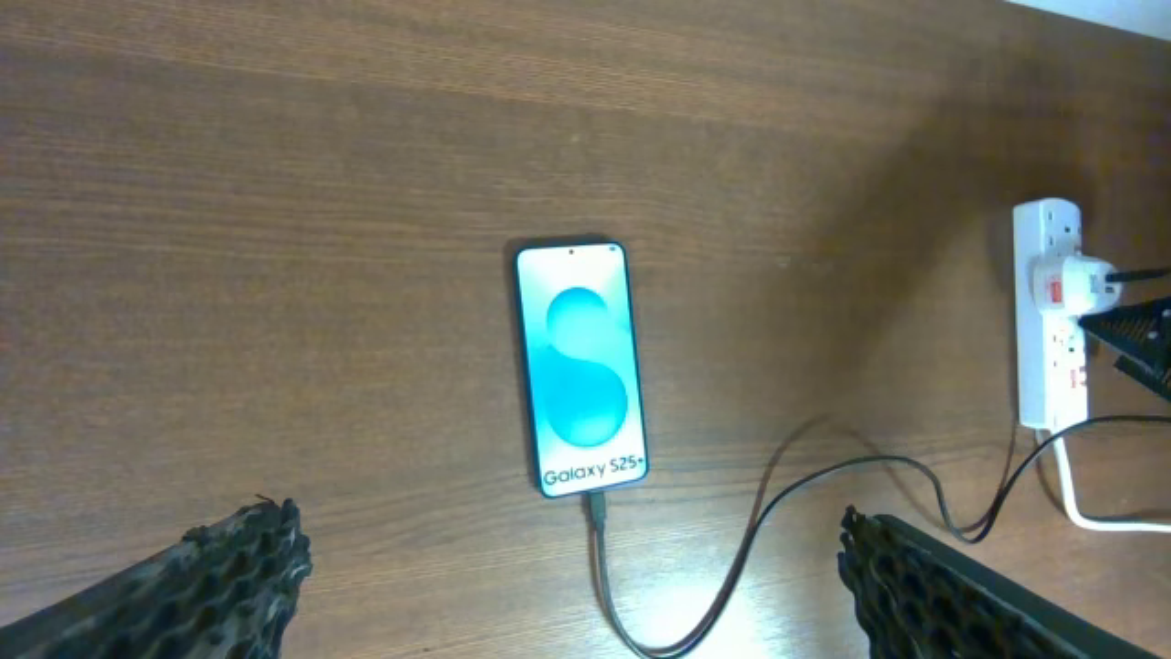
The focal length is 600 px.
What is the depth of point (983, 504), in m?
0.521
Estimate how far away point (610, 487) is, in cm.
39.5
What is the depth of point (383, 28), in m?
0.355
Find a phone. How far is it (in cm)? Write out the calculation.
Location: (571, 275)
Edge pixels: (568, 245), (594, 489)
Size in the image = √((594 - 568)² + (489 - 245)²) = 245 px
Physical size ≈ 15.7 cm
Distance = focal length × physical size / size in the image = 600 × 15.7 / 245 = 38.4 cm
